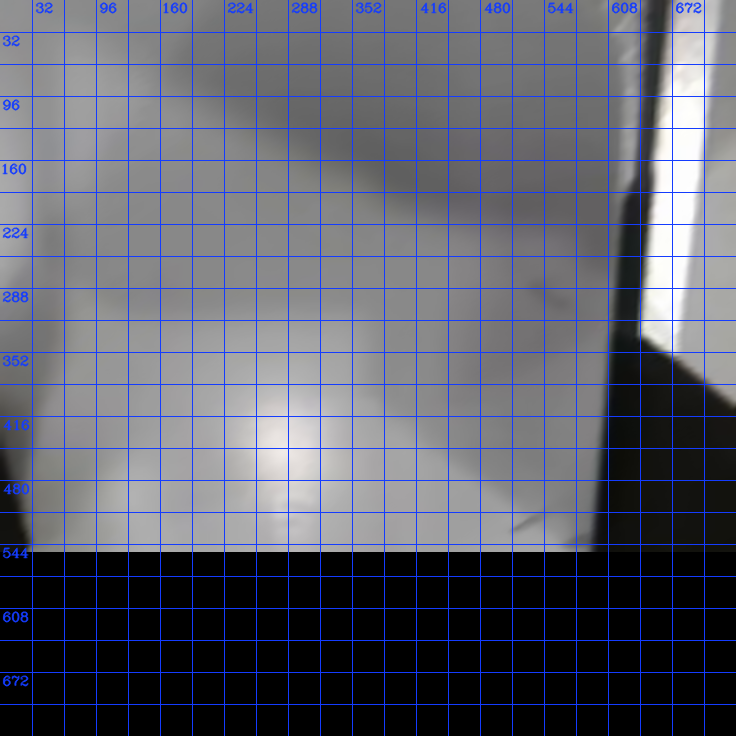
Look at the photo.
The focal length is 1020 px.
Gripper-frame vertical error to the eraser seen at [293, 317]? Up by 22 millimeters.
